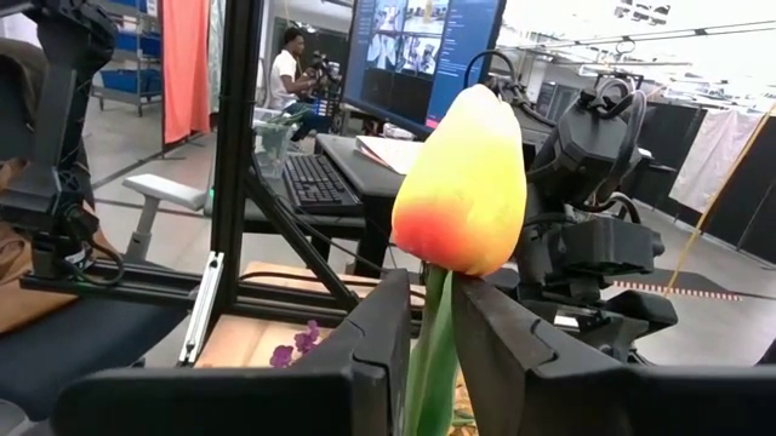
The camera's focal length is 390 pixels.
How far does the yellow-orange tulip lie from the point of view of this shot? 9.9 cm, roughly.
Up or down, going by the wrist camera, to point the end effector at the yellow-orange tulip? Camera frame says up.
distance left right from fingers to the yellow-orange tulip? Should be 0.6 cm right.
